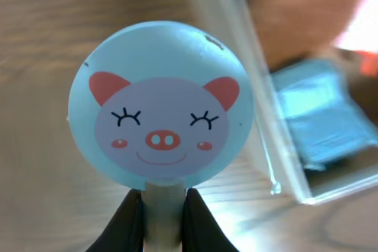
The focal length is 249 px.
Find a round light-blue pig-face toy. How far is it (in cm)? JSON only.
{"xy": [161, 103], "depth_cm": 6.7}
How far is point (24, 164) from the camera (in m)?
0.263
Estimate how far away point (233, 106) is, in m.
0.070
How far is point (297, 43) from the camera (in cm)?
18.2
